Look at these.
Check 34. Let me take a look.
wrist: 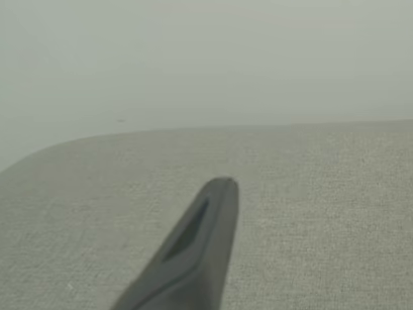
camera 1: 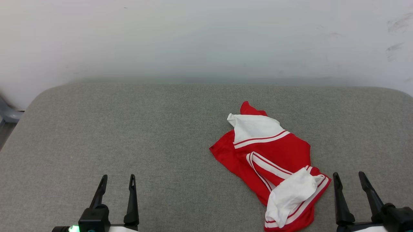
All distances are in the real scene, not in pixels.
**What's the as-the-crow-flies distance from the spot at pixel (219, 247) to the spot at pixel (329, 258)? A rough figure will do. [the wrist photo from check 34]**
Taking depth into account, the spot at pixel (219, 247) and the spot at pixel (329, 258) are 22 cm apart.

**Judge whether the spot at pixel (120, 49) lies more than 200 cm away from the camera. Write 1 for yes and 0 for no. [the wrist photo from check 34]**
0

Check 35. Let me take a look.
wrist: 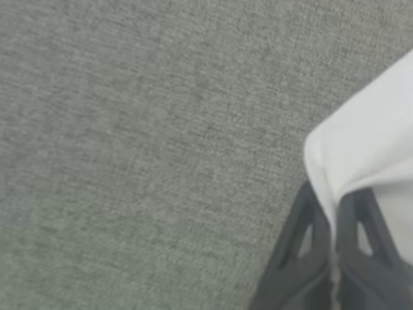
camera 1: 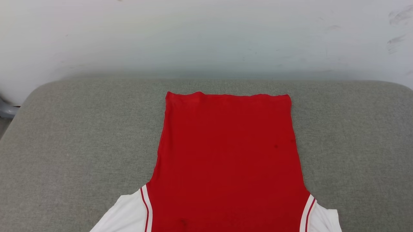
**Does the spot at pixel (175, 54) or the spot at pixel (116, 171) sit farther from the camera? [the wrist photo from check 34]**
Between the spot at pixel (175, 54) and the spot at pixel (116, 171), the more distant from the lens is the spot at pixel (175, 54).

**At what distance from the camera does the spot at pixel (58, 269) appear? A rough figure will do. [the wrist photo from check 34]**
From the lens, the spot at pixel (58, 269) is about 37 cm away.

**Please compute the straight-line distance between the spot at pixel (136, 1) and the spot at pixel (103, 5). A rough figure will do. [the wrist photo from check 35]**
The segment joining the spot at pixel (136, 1) and the spot at pixel (103, 5) has a length of 1 cm.

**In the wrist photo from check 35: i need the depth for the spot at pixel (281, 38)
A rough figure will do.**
Looking through the camera, the spot at pixel (281, 38) is about 15 cm away.

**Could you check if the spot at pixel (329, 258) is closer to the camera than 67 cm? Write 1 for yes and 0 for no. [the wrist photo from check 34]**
1

